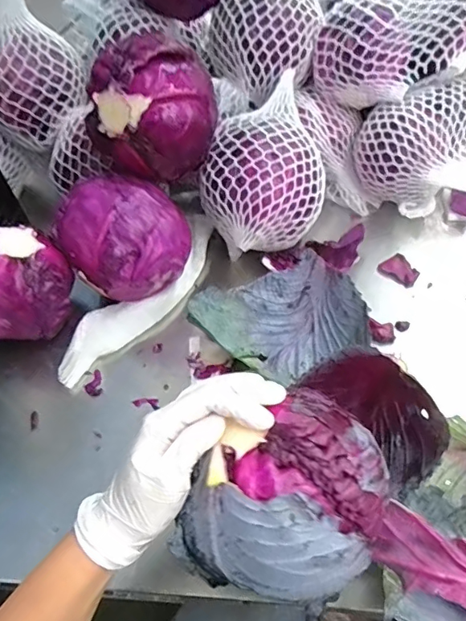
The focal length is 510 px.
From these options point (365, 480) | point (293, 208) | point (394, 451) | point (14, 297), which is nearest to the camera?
point (365, 480)

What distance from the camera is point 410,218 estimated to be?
61.7cm

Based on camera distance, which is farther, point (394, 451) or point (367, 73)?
point (367, 73)

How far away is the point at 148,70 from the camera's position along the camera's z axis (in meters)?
0.476

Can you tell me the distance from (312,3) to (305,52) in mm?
55

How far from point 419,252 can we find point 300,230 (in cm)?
14.7

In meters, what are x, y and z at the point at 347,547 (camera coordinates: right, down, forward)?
(0.070, 0.144, 0.292)

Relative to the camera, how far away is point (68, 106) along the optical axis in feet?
2.049

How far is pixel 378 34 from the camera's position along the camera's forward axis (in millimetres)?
556

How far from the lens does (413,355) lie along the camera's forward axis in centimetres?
50.8

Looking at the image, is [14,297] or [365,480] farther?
[14,297]

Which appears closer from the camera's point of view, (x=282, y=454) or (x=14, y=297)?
(x=282, y=454)

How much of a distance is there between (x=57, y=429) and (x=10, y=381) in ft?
0.276

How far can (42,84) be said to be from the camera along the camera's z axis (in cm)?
60.7

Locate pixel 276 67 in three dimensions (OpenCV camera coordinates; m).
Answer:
(0.049, -0.262, 0.587)

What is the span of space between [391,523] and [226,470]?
0.455 ft

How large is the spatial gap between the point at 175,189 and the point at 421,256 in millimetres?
315

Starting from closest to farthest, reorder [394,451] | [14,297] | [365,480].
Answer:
[365,480]
[394,451]
[14,297]

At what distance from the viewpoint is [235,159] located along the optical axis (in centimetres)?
53.5

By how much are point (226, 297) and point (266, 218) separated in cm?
9.5

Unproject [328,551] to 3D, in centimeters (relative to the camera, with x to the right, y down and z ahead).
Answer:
(5.7, 14.4, 28.7)

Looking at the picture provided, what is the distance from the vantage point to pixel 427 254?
0.589 metres

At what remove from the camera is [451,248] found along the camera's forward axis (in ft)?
1.942
